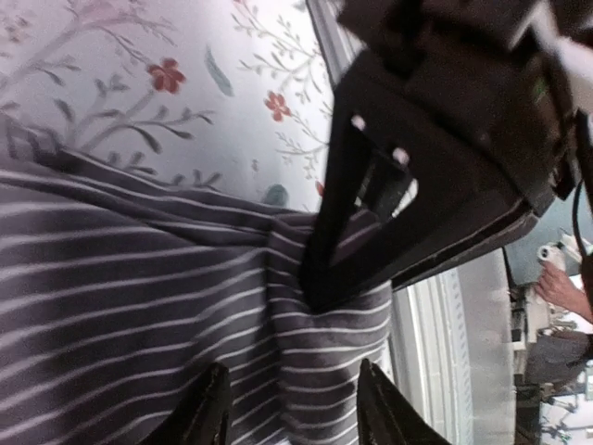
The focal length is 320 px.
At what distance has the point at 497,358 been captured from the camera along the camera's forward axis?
1.362 ft

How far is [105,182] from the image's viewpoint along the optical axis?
88mm

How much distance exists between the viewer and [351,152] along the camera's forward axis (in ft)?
0.335

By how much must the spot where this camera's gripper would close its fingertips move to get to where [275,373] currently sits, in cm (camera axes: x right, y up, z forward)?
(-0.7, -0.8, 1.9)

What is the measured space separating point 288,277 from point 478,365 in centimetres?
34.8

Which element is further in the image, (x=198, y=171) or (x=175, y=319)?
(x=198, y=171)

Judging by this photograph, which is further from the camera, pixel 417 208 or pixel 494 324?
pixel 494 324

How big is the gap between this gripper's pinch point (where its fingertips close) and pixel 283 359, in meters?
0.015

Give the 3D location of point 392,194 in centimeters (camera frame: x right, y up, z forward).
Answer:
(3.8, 0.9, 11.8)

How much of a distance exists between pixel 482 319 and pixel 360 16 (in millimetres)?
419

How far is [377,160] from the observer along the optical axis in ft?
0.364

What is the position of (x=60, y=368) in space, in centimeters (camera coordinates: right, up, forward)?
(-6.5, -4.2, 6.4)

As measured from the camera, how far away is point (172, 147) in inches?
4.35

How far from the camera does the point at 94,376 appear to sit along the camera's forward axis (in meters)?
0.070

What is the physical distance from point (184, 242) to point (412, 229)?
0.071 meters

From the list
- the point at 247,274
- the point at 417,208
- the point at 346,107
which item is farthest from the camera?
the point at 247,274

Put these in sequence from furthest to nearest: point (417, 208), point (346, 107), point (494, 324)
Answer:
point (494, 324), point (346, 107), point (417, 208)

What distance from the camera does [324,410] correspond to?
9.8cm

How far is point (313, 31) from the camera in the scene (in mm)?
212

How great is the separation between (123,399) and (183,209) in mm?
66

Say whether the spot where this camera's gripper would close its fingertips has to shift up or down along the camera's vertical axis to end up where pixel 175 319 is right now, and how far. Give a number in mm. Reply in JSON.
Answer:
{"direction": "up", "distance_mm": 19}

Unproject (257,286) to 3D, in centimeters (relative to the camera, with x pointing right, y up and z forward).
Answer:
(-1.4, -2.6, 11.7)

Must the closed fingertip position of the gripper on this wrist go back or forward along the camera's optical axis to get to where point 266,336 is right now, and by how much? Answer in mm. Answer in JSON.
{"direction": "forward", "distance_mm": 20}

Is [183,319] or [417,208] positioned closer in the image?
[417,208]

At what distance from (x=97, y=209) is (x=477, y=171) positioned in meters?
0.102

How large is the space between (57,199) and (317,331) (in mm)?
93

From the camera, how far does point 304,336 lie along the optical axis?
103 millimetres
